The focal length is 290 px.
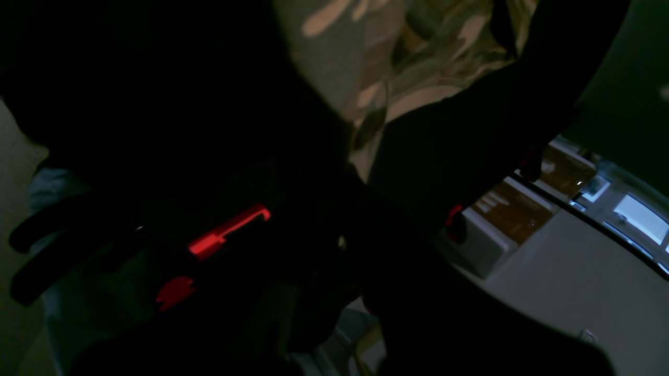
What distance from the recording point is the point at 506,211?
1730 millimetres

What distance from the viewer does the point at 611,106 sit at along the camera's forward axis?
2.036 ft

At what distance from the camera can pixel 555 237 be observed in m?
1.844

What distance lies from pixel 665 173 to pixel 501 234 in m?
1.106

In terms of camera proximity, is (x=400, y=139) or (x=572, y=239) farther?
(x=572, y=239)

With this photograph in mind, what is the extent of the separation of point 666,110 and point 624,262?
1.680 m

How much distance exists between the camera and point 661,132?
57.0cm

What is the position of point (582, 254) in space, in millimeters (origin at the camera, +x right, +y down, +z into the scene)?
(1531, 409, 1753)

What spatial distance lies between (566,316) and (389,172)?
1885 millimetres

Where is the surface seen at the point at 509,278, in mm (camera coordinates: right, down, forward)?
(1056, 545, 1722)

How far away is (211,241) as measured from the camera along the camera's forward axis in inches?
7.46

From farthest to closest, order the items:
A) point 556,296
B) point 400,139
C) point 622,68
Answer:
point 556,296
point 622,68
point 400,139

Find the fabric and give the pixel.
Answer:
[387, 67]

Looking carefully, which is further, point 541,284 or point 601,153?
point 541,284

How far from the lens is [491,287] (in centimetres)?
171.0

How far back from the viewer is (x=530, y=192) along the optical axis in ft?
5.858

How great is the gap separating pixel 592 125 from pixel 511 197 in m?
1.242

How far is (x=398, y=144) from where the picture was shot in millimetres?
270
